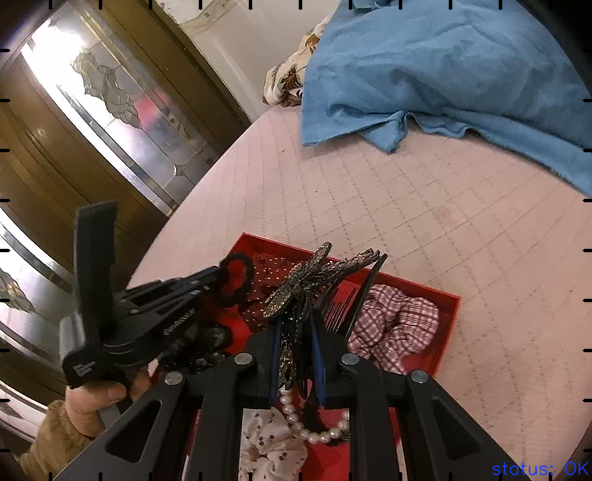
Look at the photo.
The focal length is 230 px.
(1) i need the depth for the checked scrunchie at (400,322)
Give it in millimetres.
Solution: 144
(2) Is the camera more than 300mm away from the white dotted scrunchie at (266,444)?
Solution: no
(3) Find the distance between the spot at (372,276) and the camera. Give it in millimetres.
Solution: 143
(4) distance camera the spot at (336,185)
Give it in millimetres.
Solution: 300
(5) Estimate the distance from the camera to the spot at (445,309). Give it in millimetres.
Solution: 146
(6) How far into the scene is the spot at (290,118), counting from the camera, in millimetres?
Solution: 482
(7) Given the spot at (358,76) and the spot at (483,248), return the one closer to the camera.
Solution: spot at (483,248)
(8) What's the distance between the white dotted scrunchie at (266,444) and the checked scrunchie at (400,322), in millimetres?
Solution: 131
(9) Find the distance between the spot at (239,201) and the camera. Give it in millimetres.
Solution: 389
